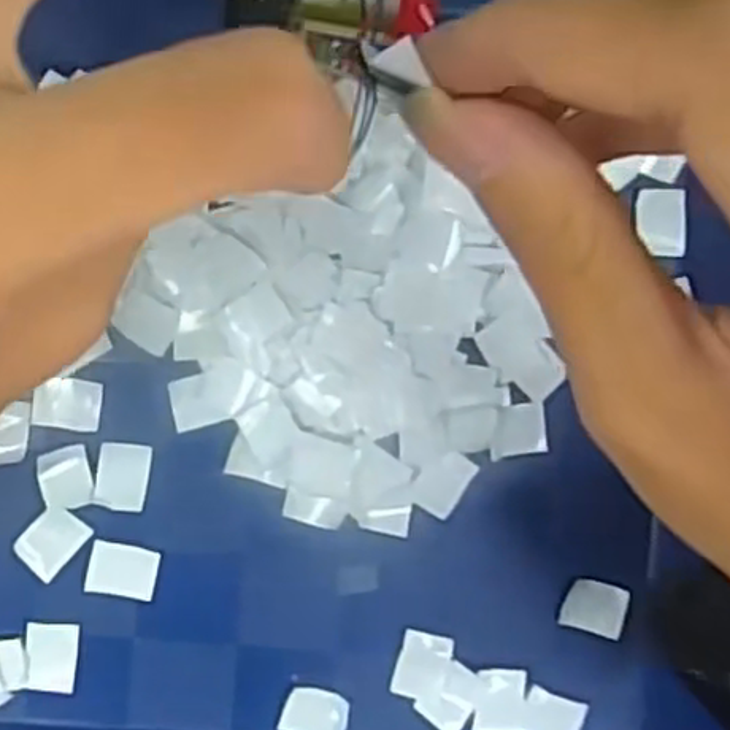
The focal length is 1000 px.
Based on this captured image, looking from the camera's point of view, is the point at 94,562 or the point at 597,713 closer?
the point at 94,562

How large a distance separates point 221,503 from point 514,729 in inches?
4.51

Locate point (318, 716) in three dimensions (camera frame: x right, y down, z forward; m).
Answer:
(-0.016, 0.105, 0.313)

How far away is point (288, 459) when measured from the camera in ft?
0.978

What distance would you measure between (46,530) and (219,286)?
88 mm

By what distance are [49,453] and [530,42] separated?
203 millimetres

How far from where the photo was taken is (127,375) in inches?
11.43

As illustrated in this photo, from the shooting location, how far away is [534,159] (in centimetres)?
15.5

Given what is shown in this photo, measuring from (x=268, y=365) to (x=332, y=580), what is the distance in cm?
6.8

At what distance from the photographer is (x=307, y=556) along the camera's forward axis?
30.7 centimetres

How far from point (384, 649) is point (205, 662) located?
0.054 m

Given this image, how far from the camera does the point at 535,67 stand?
0.450 feet

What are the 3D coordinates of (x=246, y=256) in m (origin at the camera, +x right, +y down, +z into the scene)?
(-0.035, -0.031, 0.286)

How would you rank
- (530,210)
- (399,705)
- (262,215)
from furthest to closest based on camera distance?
1. (399,705)
2. (262,215)
3. (530,210)

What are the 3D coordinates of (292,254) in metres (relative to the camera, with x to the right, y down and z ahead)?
(-0.022, -0.032, 0.288)

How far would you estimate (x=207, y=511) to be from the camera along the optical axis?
300 millimetres

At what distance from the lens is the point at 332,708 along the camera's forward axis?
314 mm

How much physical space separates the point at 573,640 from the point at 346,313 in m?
0.123

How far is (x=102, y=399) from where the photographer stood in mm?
289

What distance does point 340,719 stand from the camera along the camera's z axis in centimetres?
31.4

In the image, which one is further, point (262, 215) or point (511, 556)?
point (511, 556)

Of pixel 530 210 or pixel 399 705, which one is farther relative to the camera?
pixel 399 705

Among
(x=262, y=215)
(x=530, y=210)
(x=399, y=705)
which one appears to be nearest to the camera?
(x=530, y=210)
